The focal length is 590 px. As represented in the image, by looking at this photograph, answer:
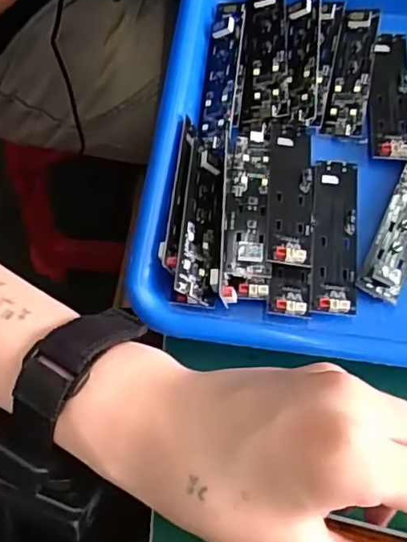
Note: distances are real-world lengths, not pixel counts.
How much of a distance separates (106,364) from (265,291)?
0.101m

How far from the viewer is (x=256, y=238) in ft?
1.014

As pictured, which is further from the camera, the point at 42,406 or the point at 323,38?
the point at 323,38

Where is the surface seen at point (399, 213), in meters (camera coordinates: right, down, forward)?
(0.106, -0.031, 0.327)

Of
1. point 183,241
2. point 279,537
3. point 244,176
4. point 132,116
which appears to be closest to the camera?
point 279,537

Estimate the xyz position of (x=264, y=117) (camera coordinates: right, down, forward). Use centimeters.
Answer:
(3.5, -8.9, 34.7)

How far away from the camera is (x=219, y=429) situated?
0.213 metres

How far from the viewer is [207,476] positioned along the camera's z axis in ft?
0.687

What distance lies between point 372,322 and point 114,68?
389 mm

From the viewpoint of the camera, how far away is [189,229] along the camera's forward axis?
30.3cm

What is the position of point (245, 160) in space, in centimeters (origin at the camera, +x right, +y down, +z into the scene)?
(2.3, -6.2, 33.5)

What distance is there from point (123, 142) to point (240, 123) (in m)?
0.293

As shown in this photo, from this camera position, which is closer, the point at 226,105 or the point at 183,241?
the point at 183,241

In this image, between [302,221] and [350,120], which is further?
[350,120]

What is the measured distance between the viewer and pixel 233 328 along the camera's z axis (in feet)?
0.927

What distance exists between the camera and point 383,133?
34.4 centimetres

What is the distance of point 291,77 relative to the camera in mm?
358

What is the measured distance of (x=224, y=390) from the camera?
8.98 inches

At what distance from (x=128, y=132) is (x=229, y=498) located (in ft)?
1.520

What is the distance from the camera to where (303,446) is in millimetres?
195

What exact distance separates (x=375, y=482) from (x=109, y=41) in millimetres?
506

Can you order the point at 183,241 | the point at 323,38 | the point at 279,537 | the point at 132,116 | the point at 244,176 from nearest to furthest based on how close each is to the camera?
the point at 279,537 → the point at 183,241 → the point at 244,176 → the point at 323,38 → the point at 132,116
